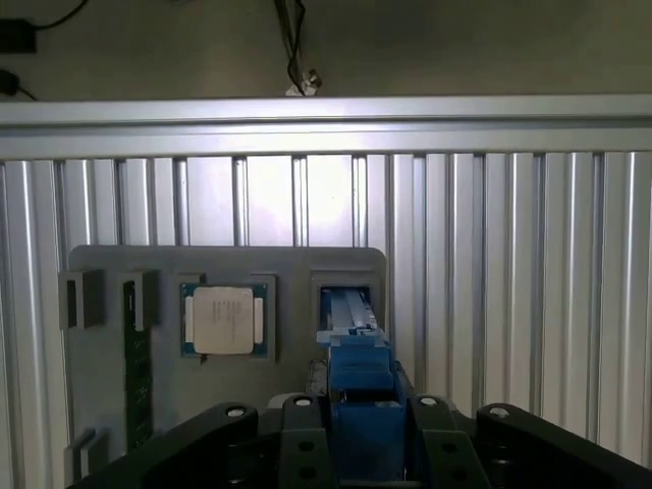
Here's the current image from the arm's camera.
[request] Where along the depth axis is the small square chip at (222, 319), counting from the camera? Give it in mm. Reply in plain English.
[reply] 246 millimeters from the camera.
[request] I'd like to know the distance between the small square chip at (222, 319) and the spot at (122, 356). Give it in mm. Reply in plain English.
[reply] Roughly 60 millimeters.
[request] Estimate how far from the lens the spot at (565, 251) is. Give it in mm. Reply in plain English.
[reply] I'd estimate 268 millimeters.
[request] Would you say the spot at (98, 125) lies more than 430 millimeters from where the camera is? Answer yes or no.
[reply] no
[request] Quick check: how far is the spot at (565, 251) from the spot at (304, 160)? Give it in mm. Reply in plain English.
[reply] My estimate is 186 millimeters.
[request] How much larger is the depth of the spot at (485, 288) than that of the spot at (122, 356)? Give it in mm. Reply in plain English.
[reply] About 36 millimeters further away.
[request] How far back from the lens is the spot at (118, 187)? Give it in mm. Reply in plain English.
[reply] It's roughly 264 millimeters from the lens.
